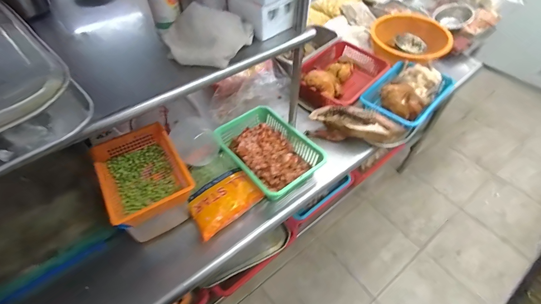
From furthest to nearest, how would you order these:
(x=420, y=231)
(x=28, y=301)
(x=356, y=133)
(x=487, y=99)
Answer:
(x=487, y=99) → (x=420, y=231) → (x=356, y=133) → (x=28, y=301)

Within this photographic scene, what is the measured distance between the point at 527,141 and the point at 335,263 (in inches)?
65.23

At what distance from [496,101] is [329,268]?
6.196 ft

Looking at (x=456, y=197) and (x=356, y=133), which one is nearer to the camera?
(x=356, y=133)

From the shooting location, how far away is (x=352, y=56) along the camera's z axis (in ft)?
3.963

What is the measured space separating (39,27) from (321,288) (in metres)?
1.485

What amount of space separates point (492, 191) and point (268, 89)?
1712mm

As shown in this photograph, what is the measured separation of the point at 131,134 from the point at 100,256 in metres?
0.312

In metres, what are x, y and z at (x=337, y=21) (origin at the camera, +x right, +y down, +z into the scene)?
(0.328, -0.638, 1.389)

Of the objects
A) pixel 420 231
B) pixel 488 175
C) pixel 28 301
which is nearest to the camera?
pixel 28 301

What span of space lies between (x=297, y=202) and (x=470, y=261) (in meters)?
1.269

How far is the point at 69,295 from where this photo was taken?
655 millimetres

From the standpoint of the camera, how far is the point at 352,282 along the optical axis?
1434 mm

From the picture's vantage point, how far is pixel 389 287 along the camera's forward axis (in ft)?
4.792

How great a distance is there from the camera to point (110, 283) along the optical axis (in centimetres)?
68.1

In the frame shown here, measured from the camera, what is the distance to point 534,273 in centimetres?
164.9

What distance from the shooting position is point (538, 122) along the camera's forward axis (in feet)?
6.704

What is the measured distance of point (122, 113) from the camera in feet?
1.603

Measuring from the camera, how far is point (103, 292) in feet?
2.199

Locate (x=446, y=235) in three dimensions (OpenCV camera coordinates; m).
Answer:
(0.999, 0.475, 1.609)

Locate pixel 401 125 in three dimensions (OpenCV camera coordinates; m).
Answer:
(0.429, -0.086, 0.929)

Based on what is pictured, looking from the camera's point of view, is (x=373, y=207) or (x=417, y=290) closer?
(x=417, y=290)

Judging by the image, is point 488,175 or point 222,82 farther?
point 488,175
